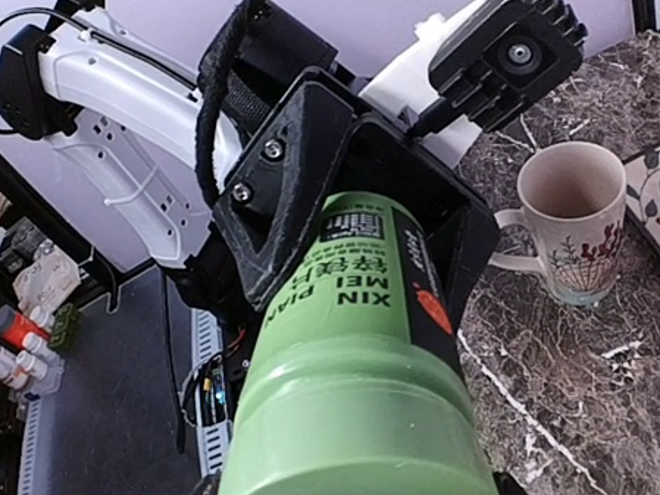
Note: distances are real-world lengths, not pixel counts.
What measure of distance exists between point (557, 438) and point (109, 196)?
464 mm

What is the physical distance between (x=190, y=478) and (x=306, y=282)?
49.4 centimetres

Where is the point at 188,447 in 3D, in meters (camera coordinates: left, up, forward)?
(0.166, -0.232, 0.541)

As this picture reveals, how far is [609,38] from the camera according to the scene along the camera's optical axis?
706 mm

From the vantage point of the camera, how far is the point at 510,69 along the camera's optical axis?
155mm

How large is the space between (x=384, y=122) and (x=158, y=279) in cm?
66.3

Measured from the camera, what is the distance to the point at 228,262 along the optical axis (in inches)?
21.73

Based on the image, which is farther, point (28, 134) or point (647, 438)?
point (28, 134)

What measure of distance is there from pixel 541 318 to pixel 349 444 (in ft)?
1.46

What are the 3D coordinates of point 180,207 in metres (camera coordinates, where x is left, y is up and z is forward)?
(0.151, 0.040, 0.493)

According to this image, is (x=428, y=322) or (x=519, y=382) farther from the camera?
(x=519, y=382)

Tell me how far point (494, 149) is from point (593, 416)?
14.85 inches

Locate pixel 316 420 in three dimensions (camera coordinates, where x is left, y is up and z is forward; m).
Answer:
(0.002, -0.026, 0.072)

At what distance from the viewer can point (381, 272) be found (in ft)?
0.37

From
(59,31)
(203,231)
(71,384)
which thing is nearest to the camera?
(59,31)

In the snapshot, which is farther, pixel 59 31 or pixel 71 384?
pixel 71 384

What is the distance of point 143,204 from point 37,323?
498 millimetres

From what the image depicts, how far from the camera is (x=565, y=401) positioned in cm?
39.7

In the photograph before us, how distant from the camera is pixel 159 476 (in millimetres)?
530

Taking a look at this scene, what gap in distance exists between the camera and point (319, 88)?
16.8cm

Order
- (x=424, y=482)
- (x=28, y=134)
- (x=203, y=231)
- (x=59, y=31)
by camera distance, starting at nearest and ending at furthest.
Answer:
(x=424, y=482)
(x=59, y=31)
(x=28, y=134)
(x=203, y=231)

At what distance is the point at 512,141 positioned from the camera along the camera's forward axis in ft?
2.06

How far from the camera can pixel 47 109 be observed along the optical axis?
1.155 ft
